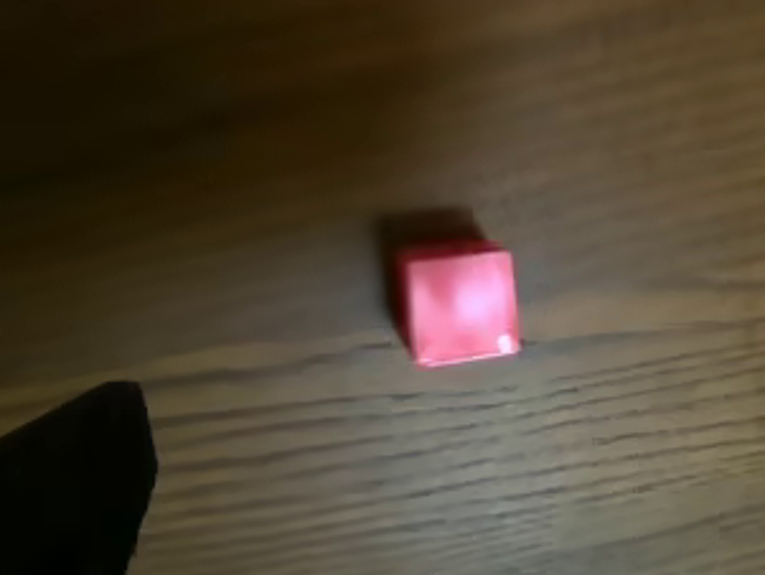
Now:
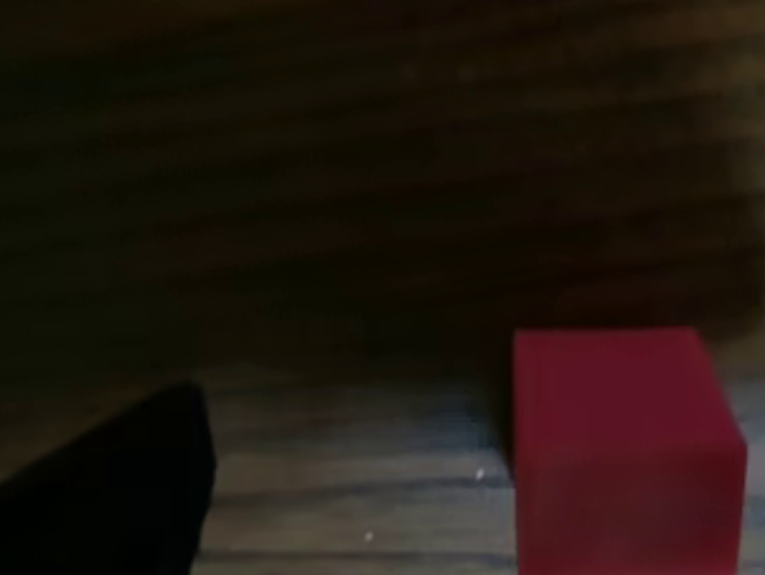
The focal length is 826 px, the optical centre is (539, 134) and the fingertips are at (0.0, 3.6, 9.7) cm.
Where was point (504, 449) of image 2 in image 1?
[395, 323]
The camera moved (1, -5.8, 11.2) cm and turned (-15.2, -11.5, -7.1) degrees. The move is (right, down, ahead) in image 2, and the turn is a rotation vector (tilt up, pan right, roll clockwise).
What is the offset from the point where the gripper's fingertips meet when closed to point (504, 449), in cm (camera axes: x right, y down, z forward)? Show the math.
In image 1: (395, 323)
Lens distortion: small
Without the rotation = (395, 323) rotated by (15.2, 11.5, 7.1) degrees = (556, 91)
Disparity in y = 91 - 449 = -358 px
Pixels from centre = 91 - 134 = -43 px
Depth = (focal length * move down - pixels from centre * move ahead) / disparity = (826 * (-5.8) - (-43) * 11.2) / (-358) = (-4790.8 - (-481.6)) / (-358) = -4309.2 / (-358) = 12.0 cm
Right of the camera = (x - centre x) * depth / focal length = (504 - 539) * 12.0 / 826 = -0.5 cm
Down from the camera = (y - centre y) * depth / focal length = (449 - 134) * 12.0 / 826 = 4.6 cm
From the fingertips = (right, down, depth) - fingertips = (-0.5, 4.6, 12.0) - (0.0, 3.6, 9.7) = (-0.5, 1.0, 2.3) cm
If I closed now, would that point be between the fingertips? no
